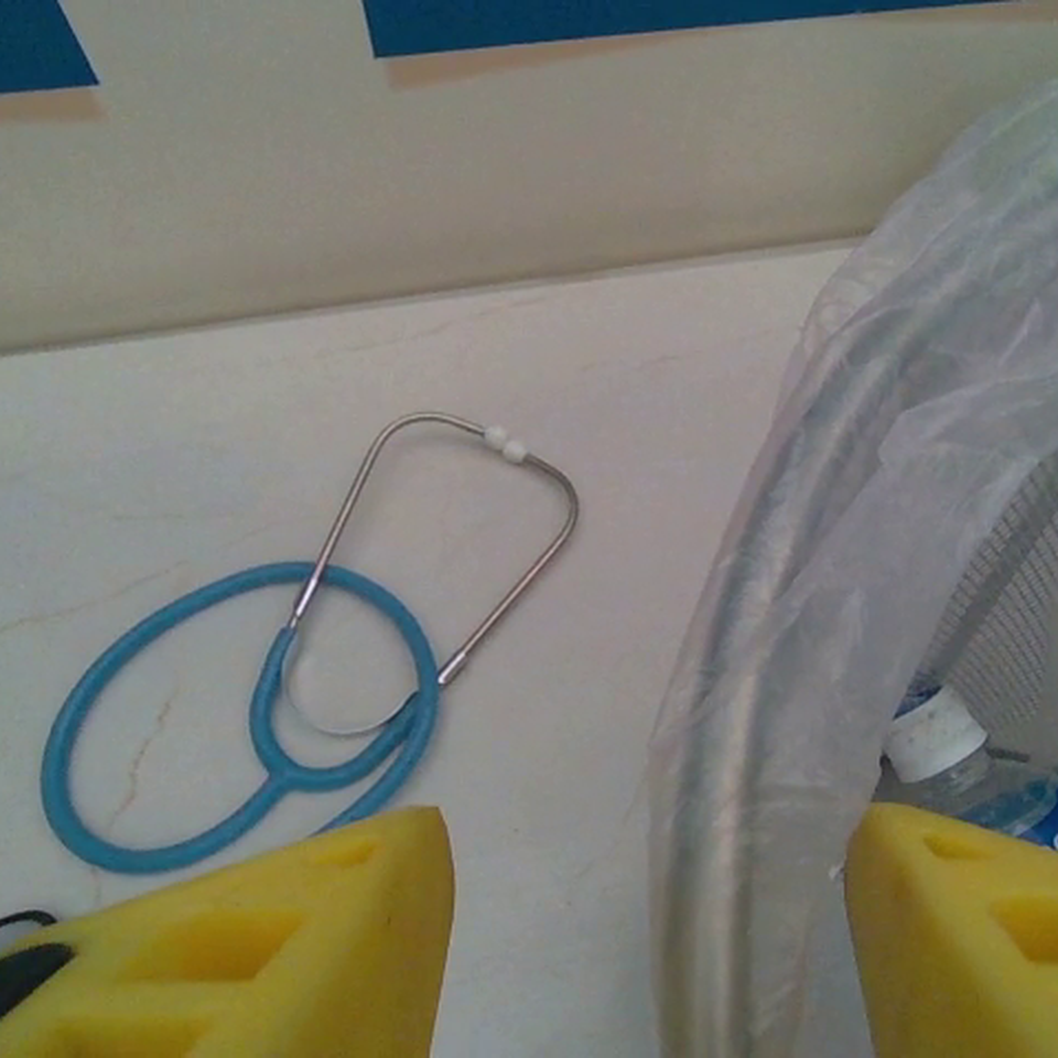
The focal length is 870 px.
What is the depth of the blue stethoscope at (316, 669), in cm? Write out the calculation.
Physical size ≈ 25.9 cm
Endpoints: (79, 857), (564, 474)
Size in the image = √((564 − 79)² + (857 − 474)²) = 618 px
Depth = focal length × physical size / size in the image = 870 × 25.9 / 618 = 36.5 cm
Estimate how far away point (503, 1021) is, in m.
0.312
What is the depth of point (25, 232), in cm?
43.7
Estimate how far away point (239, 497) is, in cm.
42.6
